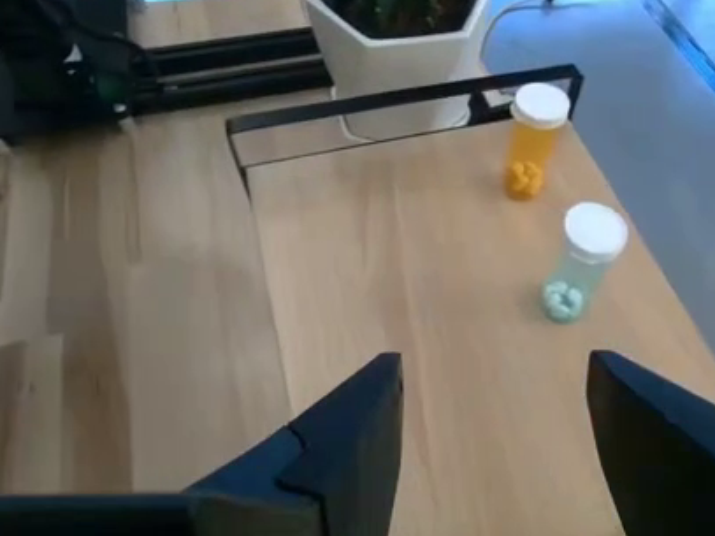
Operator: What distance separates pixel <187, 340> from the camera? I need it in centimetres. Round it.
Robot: 44cm.
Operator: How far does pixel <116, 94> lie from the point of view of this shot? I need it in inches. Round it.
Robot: 22in.
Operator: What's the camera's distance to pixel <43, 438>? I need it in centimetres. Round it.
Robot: 40cm.
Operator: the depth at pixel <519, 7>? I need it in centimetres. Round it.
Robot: 209cm.
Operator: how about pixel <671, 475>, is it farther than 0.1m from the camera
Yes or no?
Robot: No.
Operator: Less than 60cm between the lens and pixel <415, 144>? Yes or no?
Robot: Yes.
